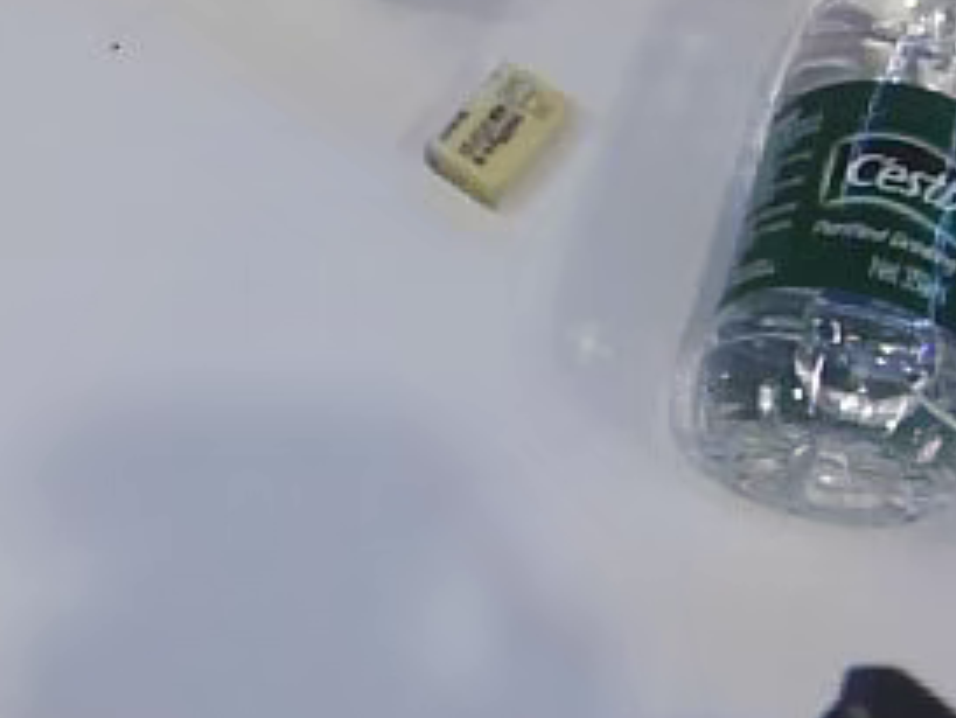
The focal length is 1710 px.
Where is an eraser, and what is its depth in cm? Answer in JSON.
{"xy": [495, 134], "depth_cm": 41.8}
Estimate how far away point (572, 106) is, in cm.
43.5
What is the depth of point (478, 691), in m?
0.37
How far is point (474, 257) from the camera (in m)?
0.42
